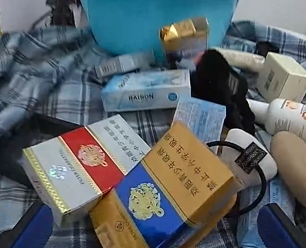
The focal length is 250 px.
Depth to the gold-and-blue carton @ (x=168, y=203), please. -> 4.9 inches
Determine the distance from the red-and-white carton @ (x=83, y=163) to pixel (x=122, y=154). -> 1.2 inches
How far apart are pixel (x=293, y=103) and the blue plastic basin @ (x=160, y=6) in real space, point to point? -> 7.1 inches
